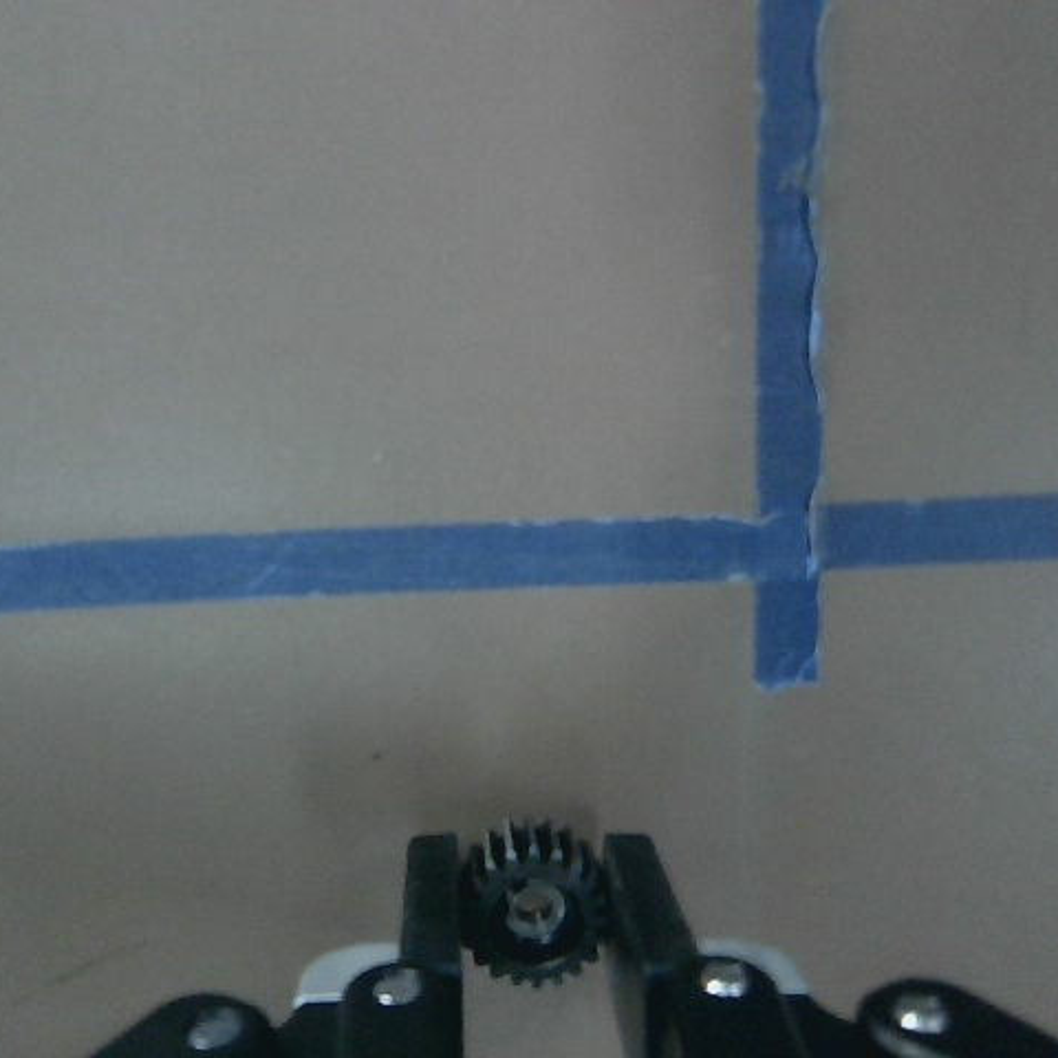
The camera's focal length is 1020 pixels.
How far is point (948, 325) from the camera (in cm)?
16.7
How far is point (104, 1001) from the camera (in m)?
0.177
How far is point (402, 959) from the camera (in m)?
0.120
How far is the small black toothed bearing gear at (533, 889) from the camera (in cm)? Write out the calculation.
Physical size ≈ 2.2 cm
Opposite edges: (533, 825), (533, 981)
Size in pixels = 981 - 825 = 156 px
Distance from the camera = focal length × physical size / size in pixels = 1020 × 2.2 / 156 = 14.4 cm
